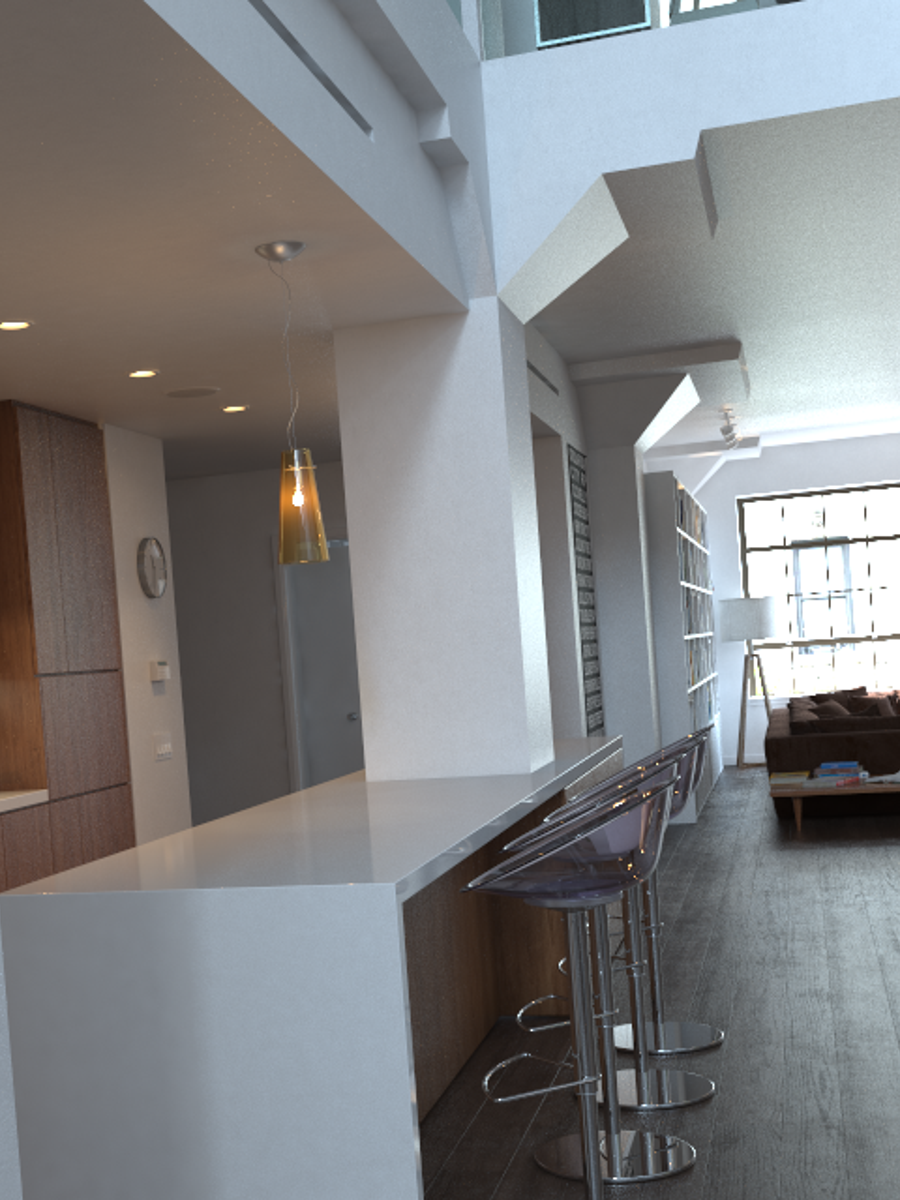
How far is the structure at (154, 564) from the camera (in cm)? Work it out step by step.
Edge pixels: (148, 536), (155, 598)
True span ≈ 30.8 cm
Span in the image = √((155 − 148)² + (598 − 536)²) = 62 px
Focal length ≈ 1660 px
Distance = focal length × true span ÷ span in the image = 1660 × 30.8 ÷ 62 = 824.6 cm
